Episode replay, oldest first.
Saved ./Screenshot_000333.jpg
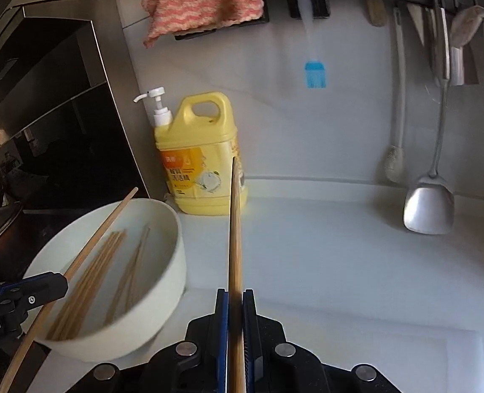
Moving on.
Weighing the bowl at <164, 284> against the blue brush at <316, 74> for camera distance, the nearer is the bowl.
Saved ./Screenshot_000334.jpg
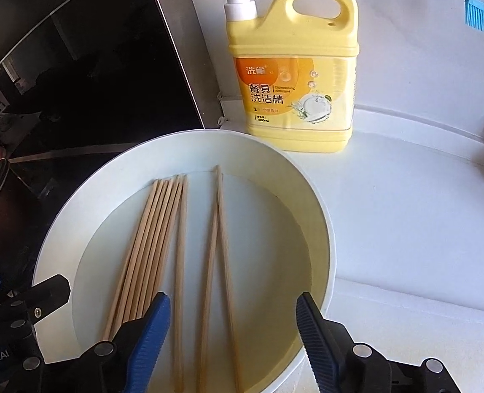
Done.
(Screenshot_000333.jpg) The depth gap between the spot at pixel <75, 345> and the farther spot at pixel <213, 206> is 10.5 inches.
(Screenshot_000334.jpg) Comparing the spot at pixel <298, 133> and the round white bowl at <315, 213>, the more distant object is the spot at pixel <298, 133>.
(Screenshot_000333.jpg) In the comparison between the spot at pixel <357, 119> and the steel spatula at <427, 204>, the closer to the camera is the steel spatula at <427, 204>.
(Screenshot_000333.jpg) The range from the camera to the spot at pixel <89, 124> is 17.6 inches.
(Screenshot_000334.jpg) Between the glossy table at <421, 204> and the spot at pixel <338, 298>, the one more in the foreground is the spot at pixel <338, 298>.
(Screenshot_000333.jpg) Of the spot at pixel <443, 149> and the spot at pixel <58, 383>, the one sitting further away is the spot at pixel <443, 149>.
